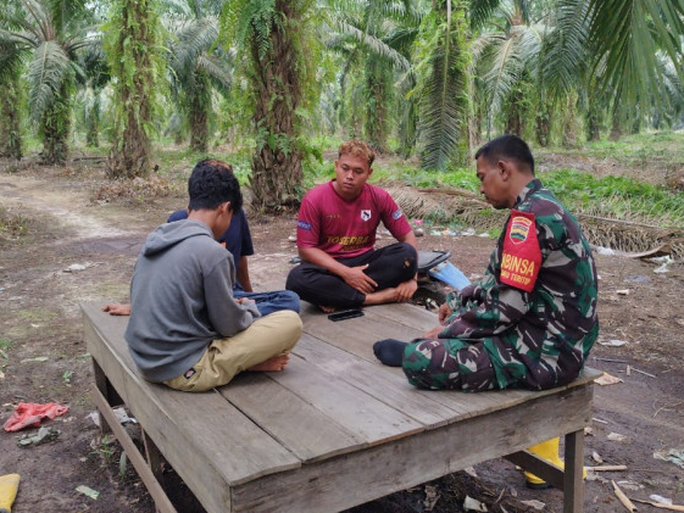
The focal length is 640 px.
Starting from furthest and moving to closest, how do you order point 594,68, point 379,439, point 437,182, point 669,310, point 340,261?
point 437,182, point 669,310, point 340,261, point 594,68, point 379,439

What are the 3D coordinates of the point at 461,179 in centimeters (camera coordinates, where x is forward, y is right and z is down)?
(1097, 204, -132)

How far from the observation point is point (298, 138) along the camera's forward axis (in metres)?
9.03

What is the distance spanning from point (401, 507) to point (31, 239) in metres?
7.11

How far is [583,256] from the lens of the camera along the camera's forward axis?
2.52 meters

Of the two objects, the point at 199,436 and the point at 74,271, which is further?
the point at 74,271

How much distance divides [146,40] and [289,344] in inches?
443

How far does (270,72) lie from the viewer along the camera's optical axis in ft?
28.6

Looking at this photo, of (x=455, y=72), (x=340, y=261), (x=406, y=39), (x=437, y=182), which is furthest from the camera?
(x=406, y=39)

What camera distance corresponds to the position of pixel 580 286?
2.52 m

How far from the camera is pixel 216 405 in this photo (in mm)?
2508

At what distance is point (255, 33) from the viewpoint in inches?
337

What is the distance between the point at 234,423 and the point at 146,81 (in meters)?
11.5

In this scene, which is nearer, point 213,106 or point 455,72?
point 455,72

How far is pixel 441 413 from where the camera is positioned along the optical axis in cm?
234

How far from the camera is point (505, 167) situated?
268 cm

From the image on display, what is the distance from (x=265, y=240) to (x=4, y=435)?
4.87m

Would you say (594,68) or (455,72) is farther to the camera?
(455,72)

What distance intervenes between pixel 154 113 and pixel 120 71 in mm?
1090

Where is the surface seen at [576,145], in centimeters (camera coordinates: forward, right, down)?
(2448, 894, -425)

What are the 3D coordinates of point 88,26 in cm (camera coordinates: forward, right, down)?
(1844, -746, -678)

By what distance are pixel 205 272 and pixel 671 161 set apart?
15.7 m

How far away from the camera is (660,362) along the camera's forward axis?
15.2 feet
